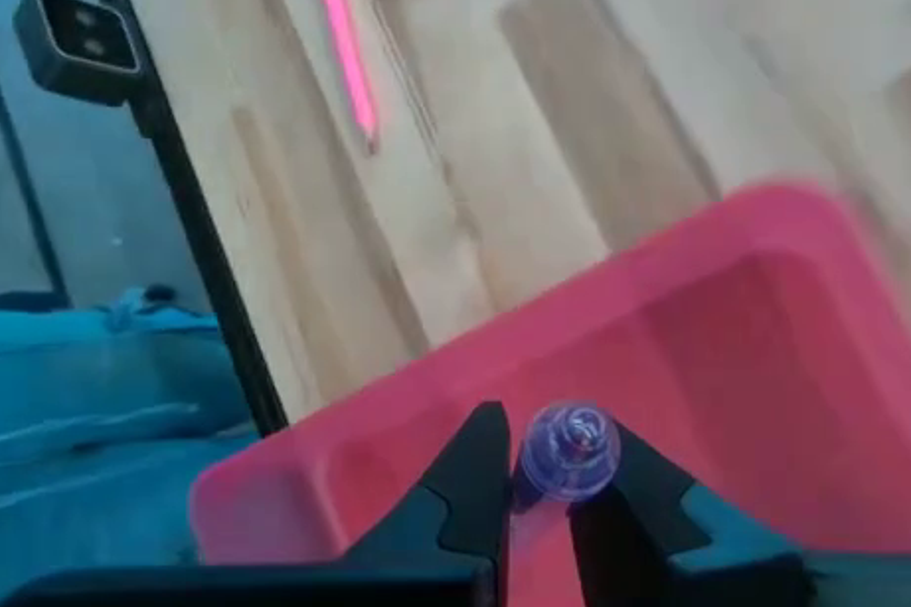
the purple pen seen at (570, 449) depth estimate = 8.3 cm
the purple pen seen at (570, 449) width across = 1.3 cm
